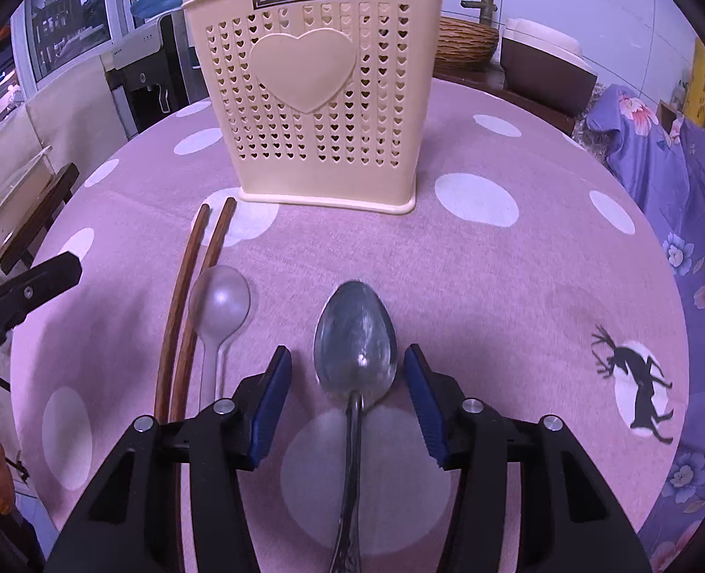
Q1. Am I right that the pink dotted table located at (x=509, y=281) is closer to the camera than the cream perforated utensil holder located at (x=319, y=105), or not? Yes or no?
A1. No.

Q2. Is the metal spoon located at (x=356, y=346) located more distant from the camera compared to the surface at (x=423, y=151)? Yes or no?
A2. No.

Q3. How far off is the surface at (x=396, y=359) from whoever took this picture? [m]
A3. 0.119

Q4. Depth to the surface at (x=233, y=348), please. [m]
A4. 0.132

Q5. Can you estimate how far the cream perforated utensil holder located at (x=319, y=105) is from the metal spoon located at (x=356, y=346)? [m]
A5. 0.125

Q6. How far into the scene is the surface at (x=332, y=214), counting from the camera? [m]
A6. 0.188

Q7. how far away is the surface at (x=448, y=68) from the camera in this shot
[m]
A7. 0.512

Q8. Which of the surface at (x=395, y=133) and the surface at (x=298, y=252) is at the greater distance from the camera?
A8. surface at (x=298, y=252)

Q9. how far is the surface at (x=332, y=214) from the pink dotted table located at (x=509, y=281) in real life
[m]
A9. 0.122

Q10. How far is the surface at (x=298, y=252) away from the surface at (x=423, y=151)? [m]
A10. 0.163

